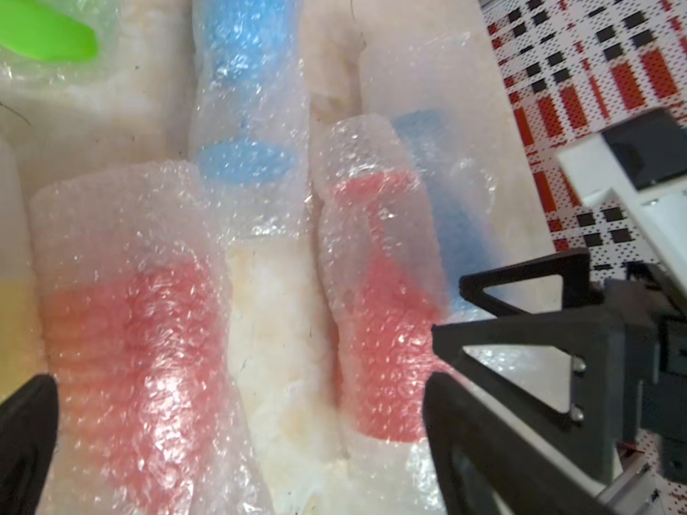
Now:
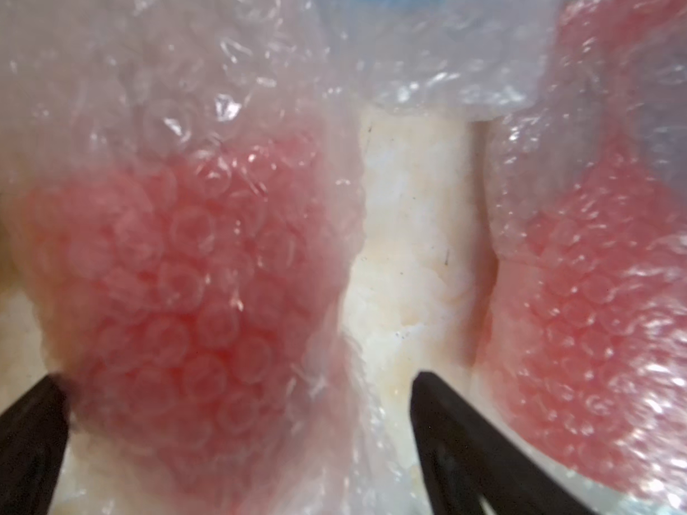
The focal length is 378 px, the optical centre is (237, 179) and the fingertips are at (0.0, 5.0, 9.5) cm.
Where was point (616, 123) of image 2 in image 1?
[368, 238]
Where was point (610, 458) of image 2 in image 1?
[401, 423]
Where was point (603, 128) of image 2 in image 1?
[364, 241]
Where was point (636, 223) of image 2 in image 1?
[384, 287]
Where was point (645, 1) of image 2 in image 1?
[364, 183]
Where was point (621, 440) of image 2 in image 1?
[403, 409]
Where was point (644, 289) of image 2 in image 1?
[394, 321]
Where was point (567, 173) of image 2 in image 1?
[354, 266]
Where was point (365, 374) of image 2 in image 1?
[271, 421]
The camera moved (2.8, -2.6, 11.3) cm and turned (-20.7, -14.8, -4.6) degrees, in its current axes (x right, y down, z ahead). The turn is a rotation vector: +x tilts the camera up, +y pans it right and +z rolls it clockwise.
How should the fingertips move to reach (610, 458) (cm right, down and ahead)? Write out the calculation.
Match in image 1: (401, 423)
Lens distortion: small
With the camera's turn undone = (401, 423) rotated by (20.7, 14.8, 4.6) degrees = (479, 295)
Shift in y = 295 - 458 = -163 px
Pixels from centre = 295 - 179 = 116 px
Depth = (focal length × move down - pixels from centre × move ahead) / shift = (378 × (-2.6) - 116 × 11.3) / (-163) = (-982.8 - 1310.8) / (-163) = -2293.6 / (-163) = 14.1 cm
Right of the camera ≈ 14.0 cm
Down from the camera ≈ 9.8 cm
From the fingertips = (right, down, depth) - fingertips = (14.0, 9.8, 14.1) - (0.0, 5.0, 9.5) = (14.0, 4.8, 4.6) cm
Is that point where the fingertips would close? no
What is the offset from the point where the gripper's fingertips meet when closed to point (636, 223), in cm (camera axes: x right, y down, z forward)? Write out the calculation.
Match in image 1: (384, 287)
Lens distortion: small
With the camera's turn undone = (384, 287) rotated by (20.7, 14.8, 4.6) degrees = (497, 169)
Shift in x = 497 - 636 = -139 px
Pixels from centre = 497 - 237 = 260 px
Depth = (focal length × move right - pixels from centre × move ahead) / shift = (378 × 2.8 - 260 × 11.3) / (-139) = (1058.4 - 2938) / (-139) = -1879.6 / (-139) = 13.5 cm
Right of the camera = (x - centre x) × depth / focal length = (636 - 237) × 13.5 / 378 = 14.2 cm
Down from the camera = (y - centre y) × depth / focal length = (223 - 179) × 13.5 / 378 = 1.6 cm
From the fingertips = (right, down, depth) - fingertips = (14.2, 1.6, 13.5) - (0.0, 5.0, 9.5) = (14.2, -3.4, 4.0) cm
Is that point where the fingertips would close? no
